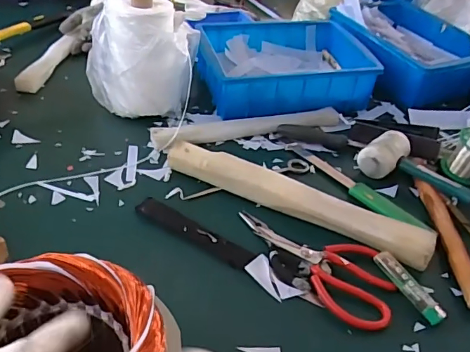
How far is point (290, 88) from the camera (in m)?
0.74
